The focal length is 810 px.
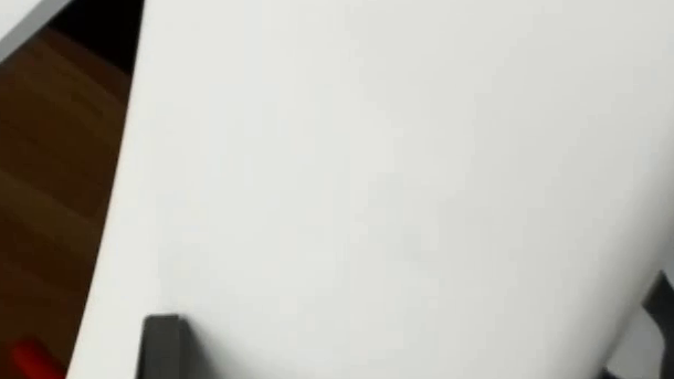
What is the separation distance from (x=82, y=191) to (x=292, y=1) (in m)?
1.125

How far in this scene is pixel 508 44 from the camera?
122 millimetres

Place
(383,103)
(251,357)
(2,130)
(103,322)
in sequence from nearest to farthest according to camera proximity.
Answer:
(383,103), (251,357), (103,322), (2,130)

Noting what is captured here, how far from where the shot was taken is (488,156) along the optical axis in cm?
12.6

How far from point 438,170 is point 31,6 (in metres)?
0.110

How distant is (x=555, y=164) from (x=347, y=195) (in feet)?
0.110

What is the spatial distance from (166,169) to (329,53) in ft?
0.146

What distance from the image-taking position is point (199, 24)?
0.151 metres

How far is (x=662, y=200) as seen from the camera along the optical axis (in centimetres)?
11.9

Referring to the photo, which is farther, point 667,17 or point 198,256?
point 198,256

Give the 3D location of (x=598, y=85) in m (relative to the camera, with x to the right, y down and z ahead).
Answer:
(0.034, -0.014, 0.118)

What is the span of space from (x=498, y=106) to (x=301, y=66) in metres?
0.034

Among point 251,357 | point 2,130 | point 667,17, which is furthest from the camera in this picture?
point 2,130

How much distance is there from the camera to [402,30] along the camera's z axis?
13.0 cm

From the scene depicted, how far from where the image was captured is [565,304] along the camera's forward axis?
0.125 meters

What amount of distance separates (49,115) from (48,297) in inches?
12.24

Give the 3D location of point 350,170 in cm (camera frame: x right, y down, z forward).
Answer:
(0.2, -0.3, 13.8)

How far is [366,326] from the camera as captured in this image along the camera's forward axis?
5.54 inches

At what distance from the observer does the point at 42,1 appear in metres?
0.184

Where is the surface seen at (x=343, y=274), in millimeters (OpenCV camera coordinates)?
(1, 15, 142)

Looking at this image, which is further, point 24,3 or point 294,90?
point 24,3

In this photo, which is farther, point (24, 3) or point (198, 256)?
point (24, 3)

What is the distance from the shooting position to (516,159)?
0.124 metres
